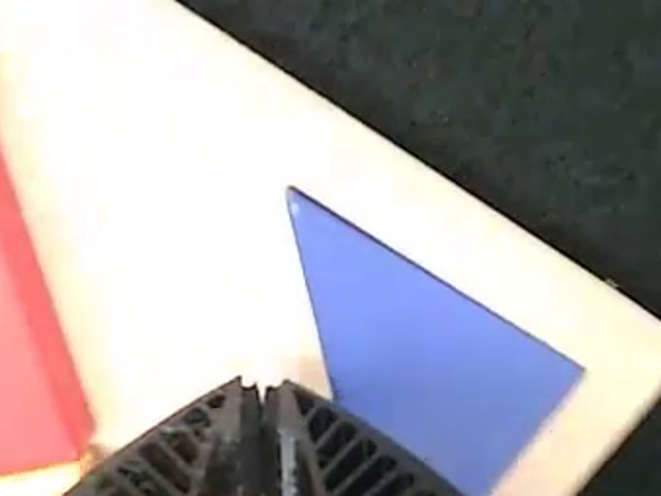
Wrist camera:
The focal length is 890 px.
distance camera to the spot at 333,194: 4.9 inches
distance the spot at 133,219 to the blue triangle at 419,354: 1.8 inches
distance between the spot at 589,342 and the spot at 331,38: 2.3 inches
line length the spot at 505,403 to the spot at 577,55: 2.0 inches
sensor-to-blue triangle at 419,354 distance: 5.2 inches
